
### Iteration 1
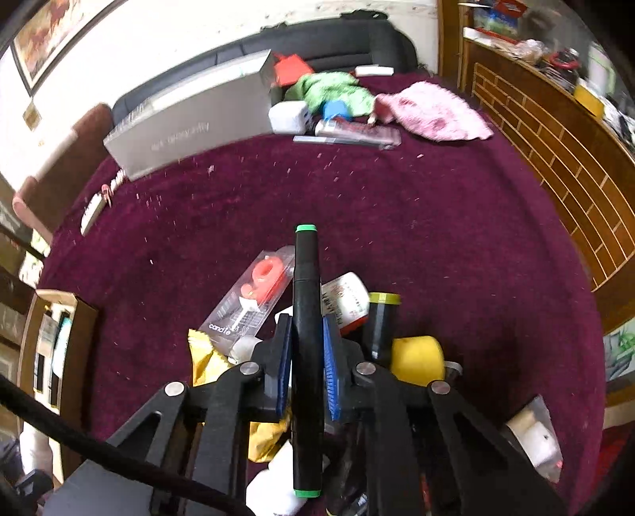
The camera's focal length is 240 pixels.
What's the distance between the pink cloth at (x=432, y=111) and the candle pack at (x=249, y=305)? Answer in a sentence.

The actual distance between the pink cloth at (x=432, y=111) and the candle pack at (x=249, y=305) is close to 296mm.

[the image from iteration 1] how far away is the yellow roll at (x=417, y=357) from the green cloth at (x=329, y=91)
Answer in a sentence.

Measured in 3D, the distance from the green cloth at (x=329, y=91) to the yellow roll at (x=417, y=357) is 378mm.

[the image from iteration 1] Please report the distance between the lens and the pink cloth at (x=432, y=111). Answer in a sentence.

Seen from the camera, the pink cloth at (x=432, y=111) lies at a depth of 229mm.


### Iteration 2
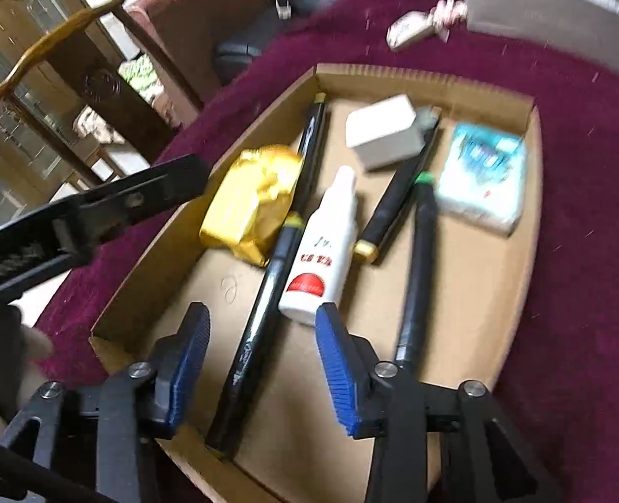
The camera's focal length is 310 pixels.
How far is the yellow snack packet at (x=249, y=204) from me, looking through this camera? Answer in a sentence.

From the lens, the yellow snack packet at (x=249, y=204) is about 177mm away.

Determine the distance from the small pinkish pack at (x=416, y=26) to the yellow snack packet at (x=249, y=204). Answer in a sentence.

The distance separating the small pinkish pack at (x=416, y=26) and the yellow snack packet at (x=249, y=204) is roughly 330mm.

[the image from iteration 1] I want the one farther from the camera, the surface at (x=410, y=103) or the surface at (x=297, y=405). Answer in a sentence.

Comparing how far the surface at (x=410, y=103) and the surface at (x=297, y=405) are from the camera, the farther is the surface at (x=410, y=103).

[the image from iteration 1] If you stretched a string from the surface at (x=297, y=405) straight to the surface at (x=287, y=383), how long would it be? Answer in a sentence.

The straight-line distance between the surface at (x=297, y=405) and the surface at (x=287, y=383) is 25mm.


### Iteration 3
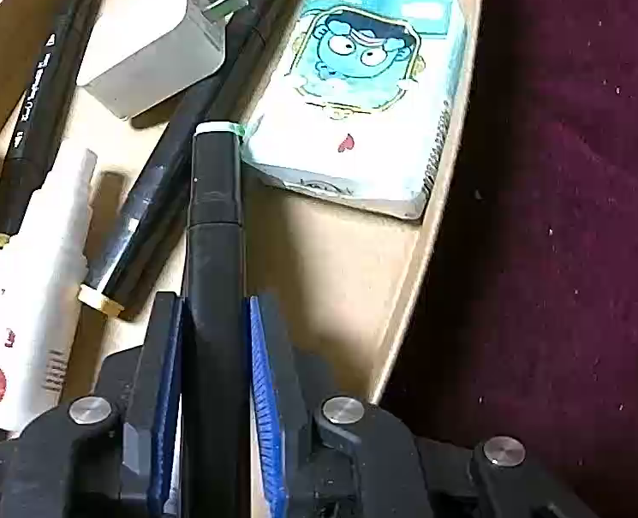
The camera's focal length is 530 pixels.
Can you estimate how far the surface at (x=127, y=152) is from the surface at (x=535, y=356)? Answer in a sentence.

The Euclidean distance from the surface at (x=535, y=356) to the surface at (x=127, y=152) measures 150mm.


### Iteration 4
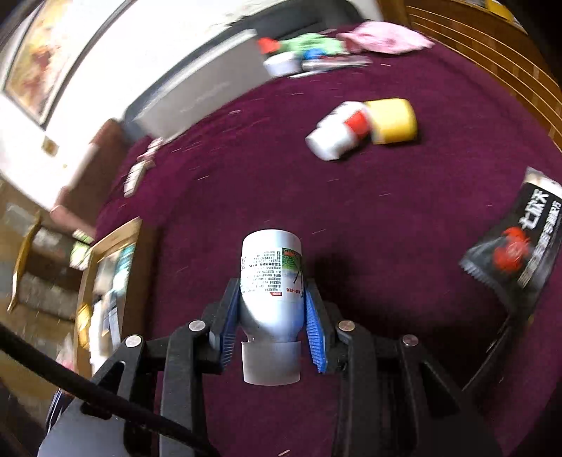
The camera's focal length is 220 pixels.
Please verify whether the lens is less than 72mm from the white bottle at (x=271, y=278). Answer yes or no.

No

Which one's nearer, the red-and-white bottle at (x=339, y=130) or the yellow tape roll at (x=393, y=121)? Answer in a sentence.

Looking at the red-and-white bottle at (x=339, y=130) and the yellow tape roll at (x=393, y=121), what sits nearer the lens is the yellow tape roll.

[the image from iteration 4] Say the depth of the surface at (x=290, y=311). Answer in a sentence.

The distance from the camera to the surface at (x=290, y=311) is 94mm.

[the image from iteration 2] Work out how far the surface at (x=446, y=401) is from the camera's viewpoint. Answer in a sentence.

The depth of the surface at (x=446, y=401) is 76mm.


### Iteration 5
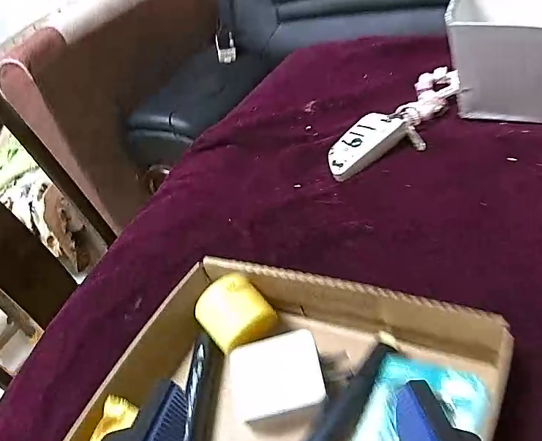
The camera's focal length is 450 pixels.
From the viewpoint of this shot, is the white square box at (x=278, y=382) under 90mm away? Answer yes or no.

No

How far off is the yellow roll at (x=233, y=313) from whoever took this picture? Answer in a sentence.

The yellow roll at (x=233, y=313) sits 253mm from the camera.

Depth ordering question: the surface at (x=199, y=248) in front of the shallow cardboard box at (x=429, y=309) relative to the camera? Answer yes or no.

No

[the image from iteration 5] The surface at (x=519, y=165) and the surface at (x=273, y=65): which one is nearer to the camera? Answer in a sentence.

Of the surface at (x=519, y=165) and the surface at (x=273, y=65), the camera is closer to the surface at (x=519, y=165).

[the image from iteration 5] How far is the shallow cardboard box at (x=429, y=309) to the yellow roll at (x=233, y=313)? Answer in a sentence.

The shallow cardboard box at (x=429, y=309) and the yellow roll at (x=233, y=313) sit about 109mm from each other.

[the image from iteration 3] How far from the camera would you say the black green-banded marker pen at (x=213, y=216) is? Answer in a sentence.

The distance from the camera to the black green-banded marker pen at (x=213, y=216) is 135mm.

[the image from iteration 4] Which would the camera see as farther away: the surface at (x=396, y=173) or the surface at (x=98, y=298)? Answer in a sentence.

Of the surface at (x=396, y=173) and the surface at (x=98, y=298), the more remote from the camera is the surface at (x=98, y=298).

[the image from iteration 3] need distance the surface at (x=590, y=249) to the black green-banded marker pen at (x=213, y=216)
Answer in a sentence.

The surface at (x=590, y=249) and the black green-banded marker pen at (x=213, y=216) are 106mm apart.

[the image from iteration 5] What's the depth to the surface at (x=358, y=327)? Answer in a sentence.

From where the picture was taken, the surface at (x=358, y=327) is about 252mm away.

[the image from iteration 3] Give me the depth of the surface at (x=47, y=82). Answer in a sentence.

In camera coordinates, the surface at (x=47, y=82) has a depth of 186mm.

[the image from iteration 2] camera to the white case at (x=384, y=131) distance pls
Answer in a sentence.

The distance from the camera to the white case at (x=384, y=131) is 188mm.

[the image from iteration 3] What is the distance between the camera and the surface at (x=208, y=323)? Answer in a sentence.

Relative to the camera, the surface at (x=208, y=323) sits at a depth of 114mm.

